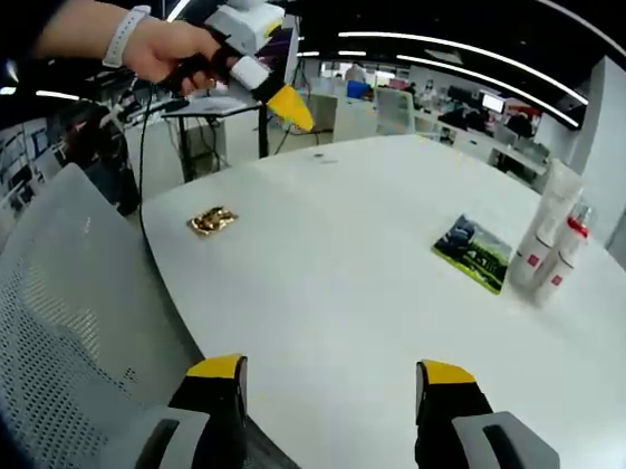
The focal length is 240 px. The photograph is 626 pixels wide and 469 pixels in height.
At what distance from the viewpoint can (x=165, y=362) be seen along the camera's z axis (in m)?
0.155

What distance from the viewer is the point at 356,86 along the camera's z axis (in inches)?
99.65

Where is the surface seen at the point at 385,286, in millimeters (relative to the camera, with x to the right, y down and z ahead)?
(77, 55, 238)

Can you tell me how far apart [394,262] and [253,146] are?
196.5 centimetres

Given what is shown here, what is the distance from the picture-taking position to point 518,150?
221.6 cm

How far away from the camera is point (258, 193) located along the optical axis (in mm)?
386

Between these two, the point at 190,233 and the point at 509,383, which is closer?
the point at 509,383

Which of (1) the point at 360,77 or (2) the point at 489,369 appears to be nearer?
(2) the point at 489,369

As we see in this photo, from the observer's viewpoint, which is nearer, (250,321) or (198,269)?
(250,321)

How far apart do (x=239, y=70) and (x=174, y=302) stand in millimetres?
230

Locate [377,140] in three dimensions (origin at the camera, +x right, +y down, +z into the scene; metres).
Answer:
(0.225, -0.341, 0.775)

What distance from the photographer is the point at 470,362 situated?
16.1cm

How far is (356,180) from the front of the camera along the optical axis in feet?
1.492

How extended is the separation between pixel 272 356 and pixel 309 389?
0.040 metres

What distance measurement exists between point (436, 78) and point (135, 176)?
5.927 meters

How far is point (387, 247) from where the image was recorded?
292mm

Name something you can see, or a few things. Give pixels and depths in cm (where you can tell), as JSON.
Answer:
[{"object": "gold foil packet", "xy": [212, 220], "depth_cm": 31.6}, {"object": "dark green sachet", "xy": [471, 251], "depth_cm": 28.6}, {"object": "round white table", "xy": [335, 297], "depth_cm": 22.4}, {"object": "tall white tube", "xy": [548, 221]}, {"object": "red cap", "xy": [578, 228]}, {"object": "grey mesh chair", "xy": [45, 342]}]

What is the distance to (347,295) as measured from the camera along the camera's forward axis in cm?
22.7
